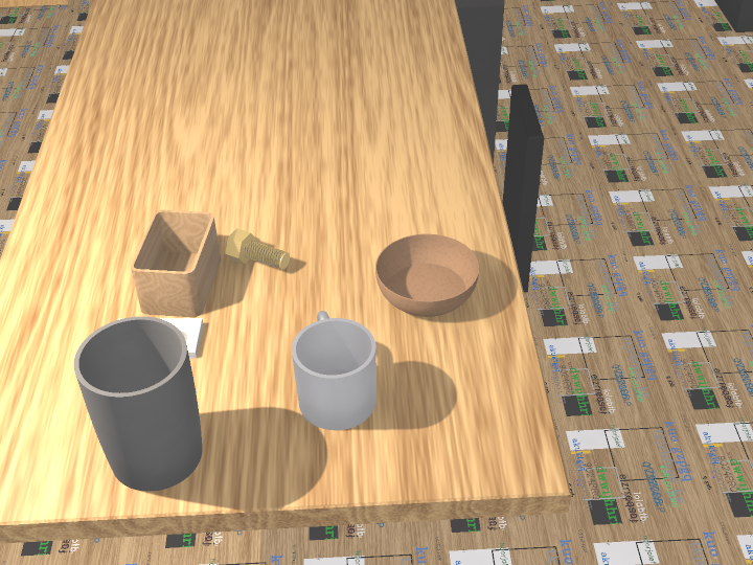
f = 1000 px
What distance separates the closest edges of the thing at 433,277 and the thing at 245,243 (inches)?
3.9in
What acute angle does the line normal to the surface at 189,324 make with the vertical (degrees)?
0 deg
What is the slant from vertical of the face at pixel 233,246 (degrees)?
31 deg
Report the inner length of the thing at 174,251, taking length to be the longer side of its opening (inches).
3.6in
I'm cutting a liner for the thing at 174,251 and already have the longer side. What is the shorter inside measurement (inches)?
2.3in
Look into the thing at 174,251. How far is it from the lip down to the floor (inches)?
2.2in
